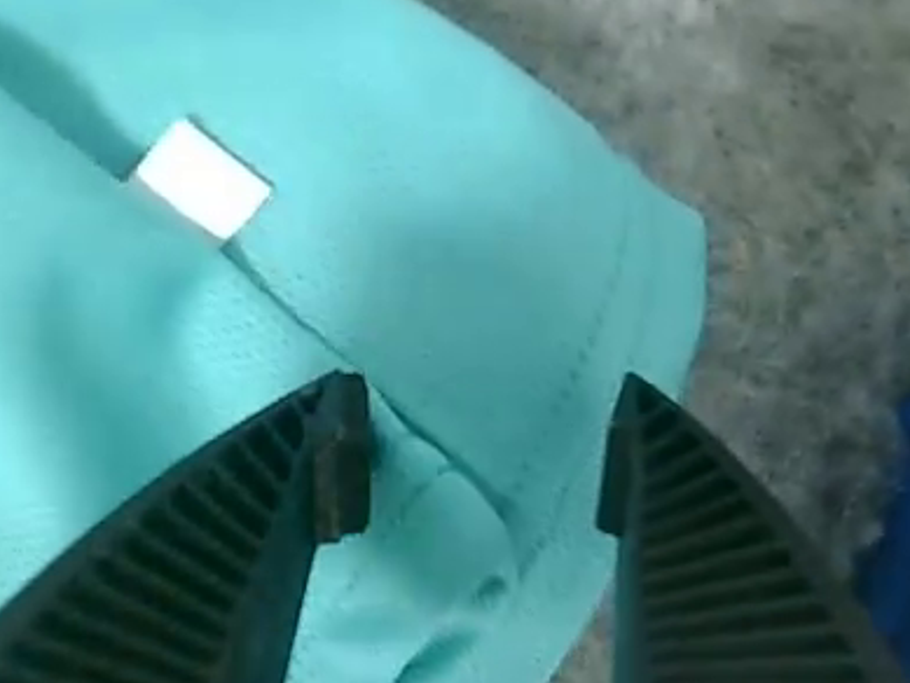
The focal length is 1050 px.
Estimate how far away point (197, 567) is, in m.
0.093
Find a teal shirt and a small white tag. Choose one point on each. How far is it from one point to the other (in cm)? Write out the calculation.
Teal shirt: pixel (24, 373), depth ≈ 12.0 cm
Small white tag: pixel (202, 181), depth ≈ 12.4 cm
Gap in the image plane ≈ 2.9 cm
Depth gap = 12.4 - 12.0 = 0.4 cm
Distance = √(gap in the image plane² + depth gap²) = √(2.9² + 0.4²) = 2.9 cm
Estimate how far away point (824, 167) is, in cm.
15.8
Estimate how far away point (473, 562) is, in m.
0.128
